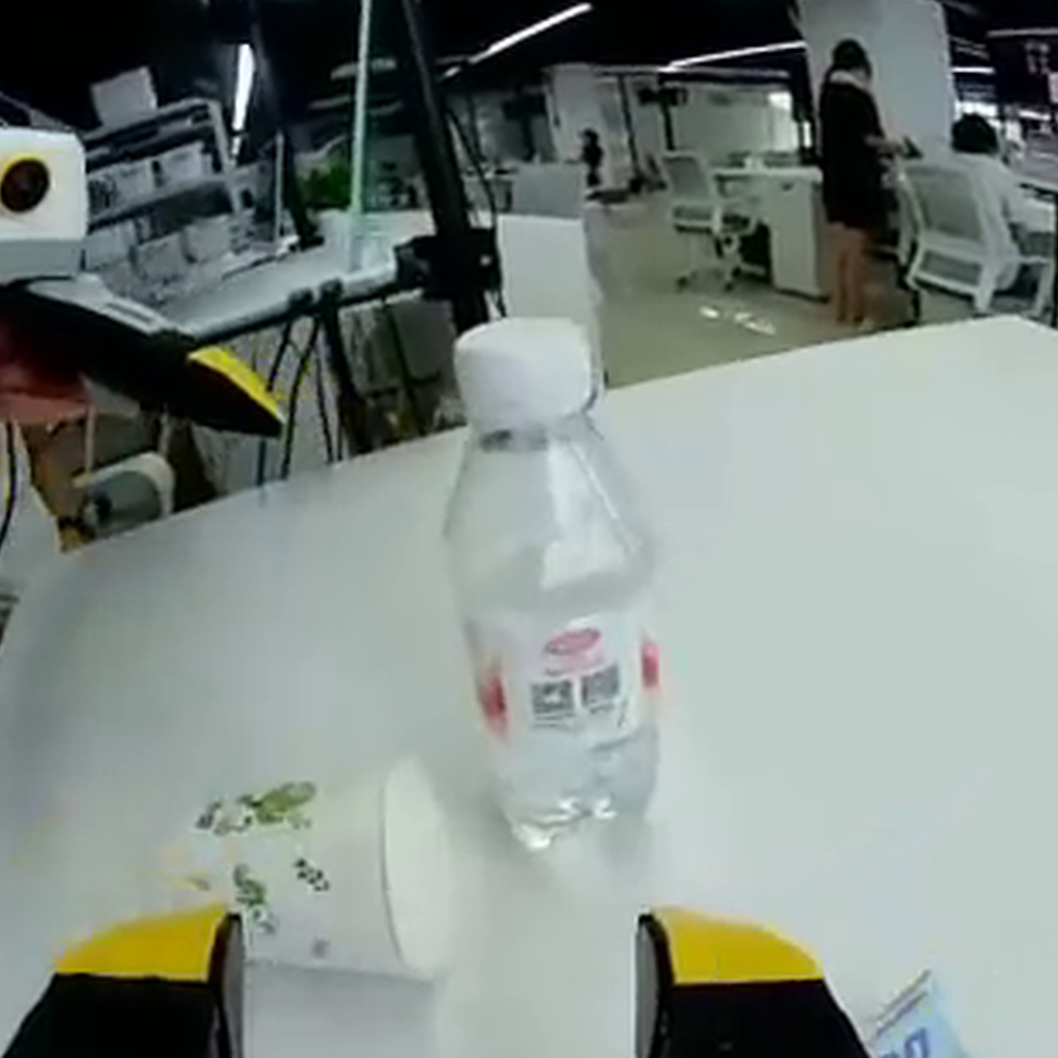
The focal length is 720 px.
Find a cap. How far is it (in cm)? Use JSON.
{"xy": [527, 363], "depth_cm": 15.0}
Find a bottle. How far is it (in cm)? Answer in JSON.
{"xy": [547, 547], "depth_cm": 16.7}
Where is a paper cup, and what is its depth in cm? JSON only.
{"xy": [336, 875], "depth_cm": 18.5}
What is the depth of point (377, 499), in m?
0.51
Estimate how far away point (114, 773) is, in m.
0.32
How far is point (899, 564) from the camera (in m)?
0.33
